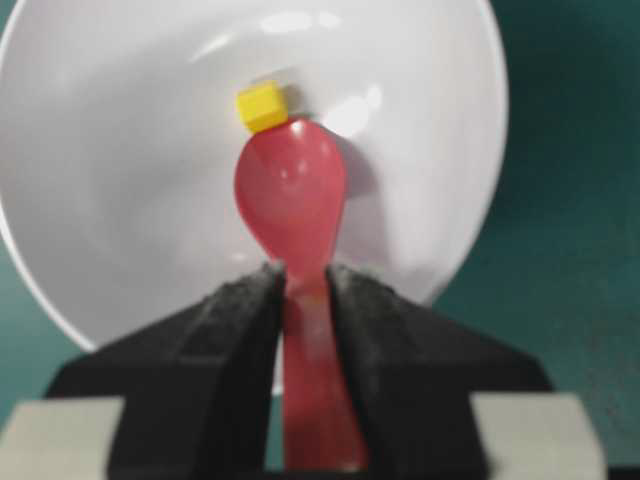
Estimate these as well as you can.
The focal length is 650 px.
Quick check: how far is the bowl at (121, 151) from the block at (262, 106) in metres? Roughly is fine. 0.05 m
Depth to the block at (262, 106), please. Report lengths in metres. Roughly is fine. 0.22 m
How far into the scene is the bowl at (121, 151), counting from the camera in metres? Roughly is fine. 0.23 m
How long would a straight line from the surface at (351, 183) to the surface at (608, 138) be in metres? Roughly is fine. 0.09 m
